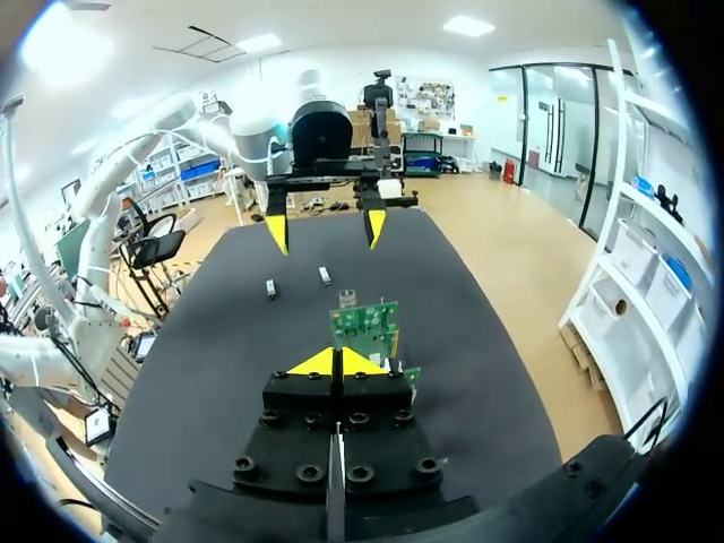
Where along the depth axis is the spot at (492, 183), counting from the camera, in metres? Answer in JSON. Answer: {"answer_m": 3.28}
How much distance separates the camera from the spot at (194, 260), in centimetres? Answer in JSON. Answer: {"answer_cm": 209}
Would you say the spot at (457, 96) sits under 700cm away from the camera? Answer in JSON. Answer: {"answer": true}
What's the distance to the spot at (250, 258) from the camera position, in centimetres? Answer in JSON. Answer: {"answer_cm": 59}
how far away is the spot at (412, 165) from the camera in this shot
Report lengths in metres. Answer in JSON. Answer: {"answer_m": 3.51}
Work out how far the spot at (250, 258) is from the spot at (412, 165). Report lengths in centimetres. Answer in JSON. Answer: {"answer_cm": 356}
